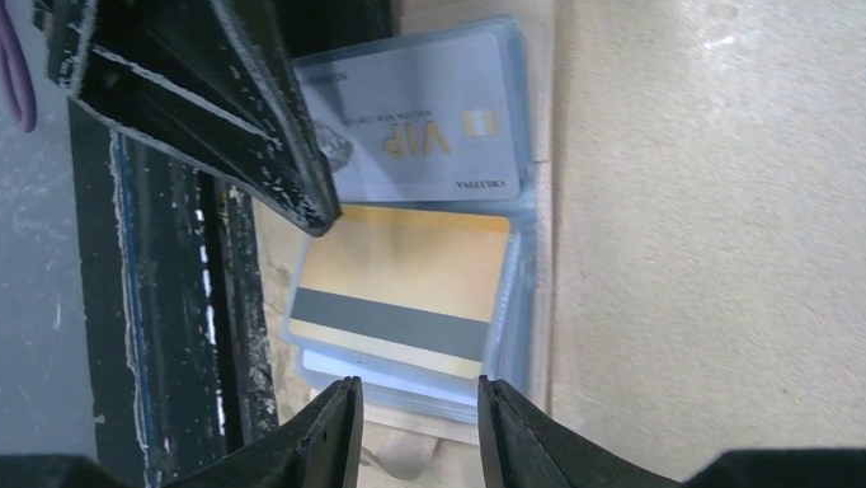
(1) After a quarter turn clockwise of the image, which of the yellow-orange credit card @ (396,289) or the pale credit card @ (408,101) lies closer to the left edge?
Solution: the yellow-orange credit card
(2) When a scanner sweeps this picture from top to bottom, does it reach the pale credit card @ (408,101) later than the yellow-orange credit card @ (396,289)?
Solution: no
